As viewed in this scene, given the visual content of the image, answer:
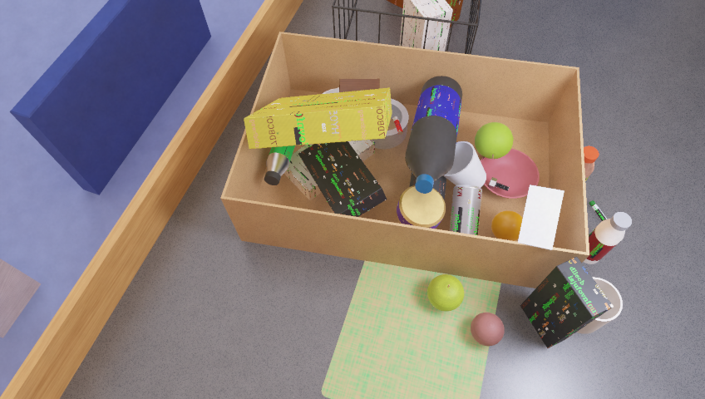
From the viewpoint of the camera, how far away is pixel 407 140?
1.096 metres

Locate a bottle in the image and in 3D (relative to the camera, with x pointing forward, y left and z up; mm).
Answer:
(434, 131), at (892, -146, 121)

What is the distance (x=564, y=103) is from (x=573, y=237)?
1.033ft

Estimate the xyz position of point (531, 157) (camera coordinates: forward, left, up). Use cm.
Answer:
(107.0, -38.3, 9.0)

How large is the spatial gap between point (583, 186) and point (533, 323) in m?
0.257

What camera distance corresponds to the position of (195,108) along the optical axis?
1007mm

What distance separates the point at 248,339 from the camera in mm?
890

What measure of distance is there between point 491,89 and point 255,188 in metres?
0.536

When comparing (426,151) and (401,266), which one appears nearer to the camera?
(426,151)

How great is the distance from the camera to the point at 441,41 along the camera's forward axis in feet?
3.719

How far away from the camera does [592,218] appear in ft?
3.283

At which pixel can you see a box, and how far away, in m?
(564, 302), 0.763 m

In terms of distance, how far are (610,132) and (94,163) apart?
155.4cm

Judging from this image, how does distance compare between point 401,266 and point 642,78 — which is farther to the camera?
point 642,78

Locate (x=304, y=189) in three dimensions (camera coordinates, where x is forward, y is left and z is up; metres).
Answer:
(1.006, 0.096, 0.019)

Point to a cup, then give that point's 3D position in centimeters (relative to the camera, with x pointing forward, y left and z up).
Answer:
[471, 171], at (93.8, -22.4, 5.2)

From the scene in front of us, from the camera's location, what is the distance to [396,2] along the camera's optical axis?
1.302m

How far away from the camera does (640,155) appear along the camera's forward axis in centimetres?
107.3

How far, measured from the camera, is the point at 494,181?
999 millimetres
